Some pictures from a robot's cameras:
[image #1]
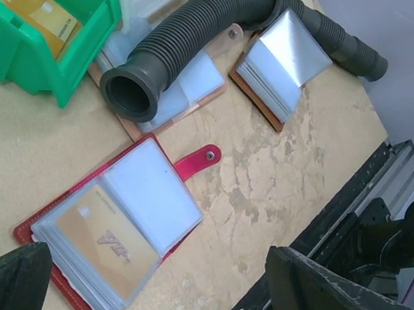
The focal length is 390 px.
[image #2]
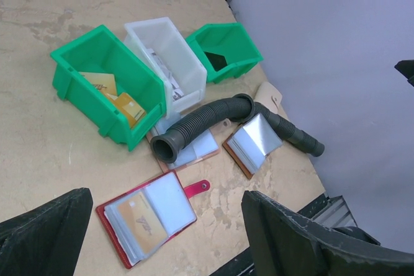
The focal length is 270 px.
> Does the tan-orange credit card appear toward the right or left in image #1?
left
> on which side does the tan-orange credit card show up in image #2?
left
